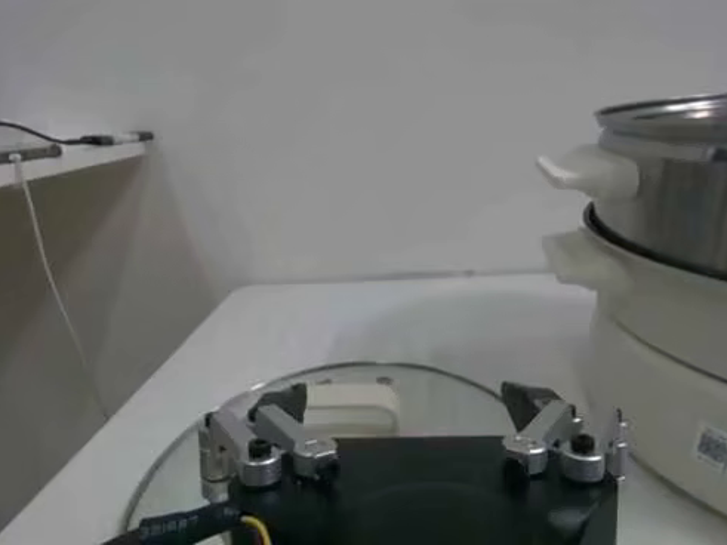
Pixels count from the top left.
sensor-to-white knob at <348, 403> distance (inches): 11.8
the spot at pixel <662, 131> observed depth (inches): 9.5
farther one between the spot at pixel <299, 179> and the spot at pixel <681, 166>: spot at pixel <299, 179>
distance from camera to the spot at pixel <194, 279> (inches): 28.5
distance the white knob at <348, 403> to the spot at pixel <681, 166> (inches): 8.8
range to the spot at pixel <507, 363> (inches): 17.6
